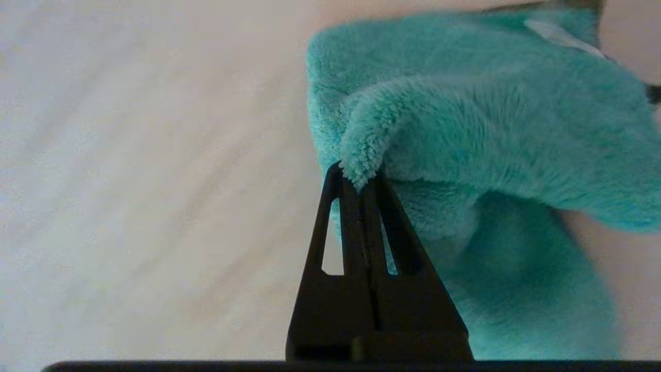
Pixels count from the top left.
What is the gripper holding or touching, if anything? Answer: The gripper is pinching a fluffy teal cloth.
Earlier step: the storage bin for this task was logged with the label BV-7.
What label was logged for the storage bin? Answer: The storage bin was logged with the label BV-7.
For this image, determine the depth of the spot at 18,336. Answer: 0.190 m.
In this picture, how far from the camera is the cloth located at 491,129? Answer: 0.133 m.
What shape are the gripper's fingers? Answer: They are long and taper to narrow tips.
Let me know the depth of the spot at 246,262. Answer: 0.179 m.
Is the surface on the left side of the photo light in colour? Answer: Yes, it's light.
